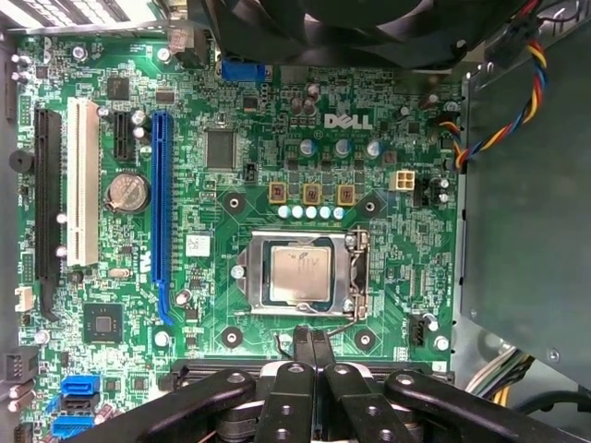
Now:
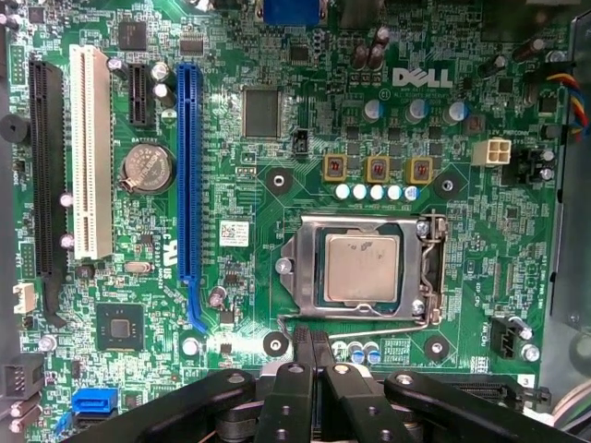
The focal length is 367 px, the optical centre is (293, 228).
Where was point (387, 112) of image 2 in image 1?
[320, 148]
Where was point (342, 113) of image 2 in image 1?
[284, 149]
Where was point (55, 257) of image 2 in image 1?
[51, 265]
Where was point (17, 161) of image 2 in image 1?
[21, 187]
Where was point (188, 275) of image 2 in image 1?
[159, 279]
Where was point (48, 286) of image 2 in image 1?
[44, 288]
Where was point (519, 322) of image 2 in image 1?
[430, 318]
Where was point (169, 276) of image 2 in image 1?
[144, 280]
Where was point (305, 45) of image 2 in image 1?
[254, 96]
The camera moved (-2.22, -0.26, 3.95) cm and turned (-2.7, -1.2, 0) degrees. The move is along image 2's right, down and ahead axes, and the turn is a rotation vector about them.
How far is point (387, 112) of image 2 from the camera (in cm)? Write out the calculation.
Match in image 1: (320, 148)
Lens distortion: small
Without the rotation = (320, 148) rotated by (2.7, 1.2, 0) degrees = (328, 130)
Parallax in x = 328 - 387 = -59 px
Pixels from centre = 328 - 293 = 35 px
Depth = (focal length * move right - pixels from centre * move ahead) / parallax = (367 * (-2.22) - 35 * 3.95) / (-59) = (-814.74 - 138.25) / (-59) = -952.99 / (-59) = 16.2 cm
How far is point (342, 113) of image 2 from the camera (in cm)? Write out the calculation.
Match in image 1: (284, 149)
Lens distortion: small
Without the rotation = (284, 149) rotated by (2.7, 1.2, 0) degrees = (292, 131)
Parallax in x = 292 - 342 = -50 px
Pixels from centre = 292 - 293 = -1 px
Depth = (focal length * move right - pixels from centre * move ahead) / parallax = (367 * (-2.22) - (-1) * 3.95) / (-50) = (-814.74 - (-3.95)) / (-50) = -810.79 / (-50) = 16.2 cm
